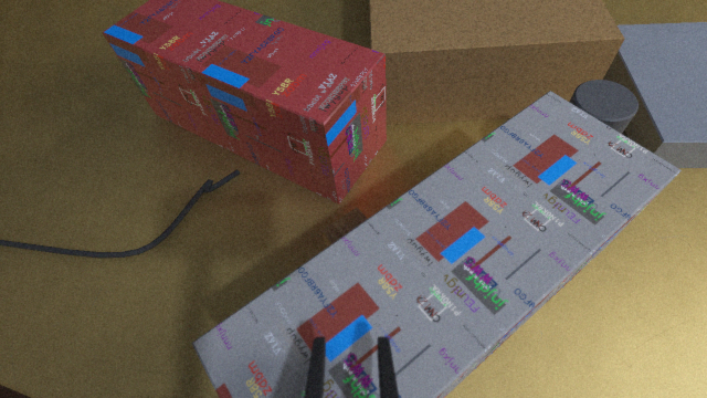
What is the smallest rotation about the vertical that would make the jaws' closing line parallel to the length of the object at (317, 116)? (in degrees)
32°

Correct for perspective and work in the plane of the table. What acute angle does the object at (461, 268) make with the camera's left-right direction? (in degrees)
37°

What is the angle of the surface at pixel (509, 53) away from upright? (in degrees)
0°

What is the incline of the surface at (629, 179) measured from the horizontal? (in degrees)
0°

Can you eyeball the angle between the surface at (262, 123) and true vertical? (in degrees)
0°

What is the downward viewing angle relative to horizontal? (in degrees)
56°

